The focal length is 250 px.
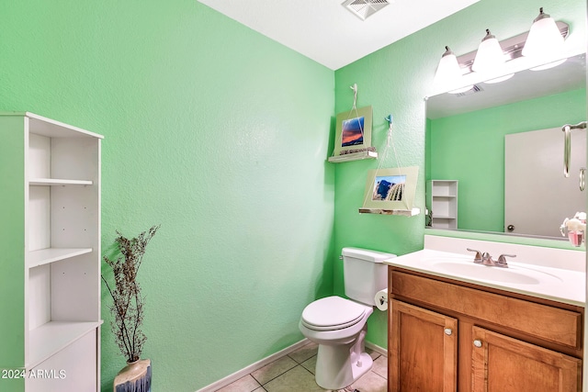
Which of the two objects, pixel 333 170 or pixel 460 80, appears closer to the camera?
pixel 460 80

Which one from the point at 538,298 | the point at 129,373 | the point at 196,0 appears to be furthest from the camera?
the point at 196,0

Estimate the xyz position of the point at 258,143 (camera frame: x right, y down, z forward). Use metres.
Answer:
(-0.25, -0.38, 1.77)

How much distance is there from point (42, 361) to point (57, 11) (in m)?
1.43

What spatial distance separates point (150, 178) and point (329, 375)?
1.62 meters

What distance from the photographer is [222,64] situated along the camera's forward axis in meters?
1.61

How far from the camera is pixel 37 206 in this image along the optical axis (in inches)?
40.2

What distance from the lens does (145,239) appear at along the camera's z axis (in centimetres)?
132

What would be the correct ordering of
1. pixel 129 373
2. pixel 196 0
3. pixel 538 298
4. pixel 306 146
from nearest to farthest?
pixel 538 298
pixel 129 373
pixel 196 0
pixel 306 146

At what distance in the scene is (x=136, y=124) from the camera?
1.30 metres

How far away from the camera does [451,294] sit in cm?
117

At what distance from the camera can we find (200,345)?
4.96 ft

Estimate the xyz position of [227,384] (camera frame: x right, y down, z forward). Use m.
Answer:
(-0.44, 1.24, 1.61)

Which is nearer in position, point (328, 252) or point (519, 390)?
point (519, 390)

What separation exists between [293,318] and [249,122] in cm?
156

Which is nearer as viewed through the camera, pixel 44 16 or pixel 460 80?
pixel 44 16

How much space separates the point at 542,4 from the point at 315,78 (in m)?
1.40

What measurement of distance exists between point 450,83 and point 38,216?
2.30 meters

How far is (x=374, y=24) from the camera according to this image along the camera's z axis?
5.49 ft

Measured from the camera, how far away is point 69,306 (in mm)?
1078

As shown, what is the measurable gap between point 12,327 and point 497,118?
7.83 feet

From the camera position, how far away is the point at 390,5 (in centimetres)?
150

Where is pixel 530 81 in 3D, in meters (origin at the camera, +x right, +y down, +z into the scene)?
(1.30, -0.63, 1.35)
